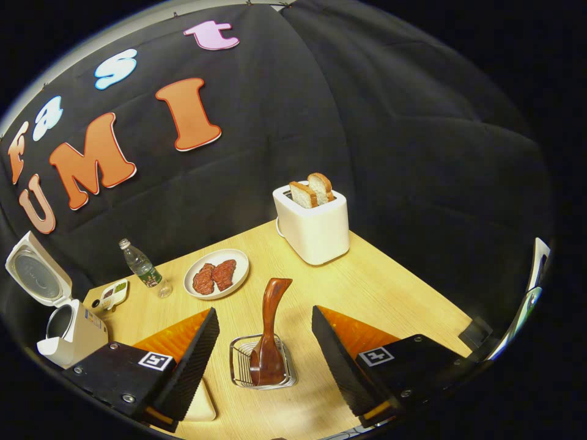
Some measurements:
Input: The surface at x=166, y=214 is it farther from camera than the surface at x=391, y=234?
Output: nope
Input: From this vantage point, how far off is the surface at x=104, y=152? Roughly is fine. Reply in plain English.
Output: The surface at x=104, y=152 sits 15 inches from the camera.
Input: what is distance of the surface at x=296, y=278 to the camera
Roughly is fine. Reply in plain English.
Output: By my estimate, the surface at x=296, y=278 is 16 inches from the camera.
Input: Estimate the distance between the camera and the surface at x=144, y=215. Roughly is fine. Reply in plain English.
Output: From the viewpoint of this photo, the surface at x=144, y=215 is 21 inches away.
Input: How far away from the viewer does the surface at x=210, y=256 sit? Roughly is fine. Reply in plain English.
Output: Seen from the camera, the surface at x=210, y=256 lies at a depth of 22 inches.
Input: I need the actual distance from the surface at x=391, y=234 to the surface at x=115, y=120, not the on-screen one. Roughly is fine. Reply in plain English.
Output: Between the surface at x=391, y=234 and the surface at x=115, y=120, the distance is 45 inches.
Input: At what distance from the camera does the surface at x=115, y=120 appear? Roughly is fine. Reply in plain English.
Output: The range from the camera to the surface at x=115, y=120 is 14 inches.
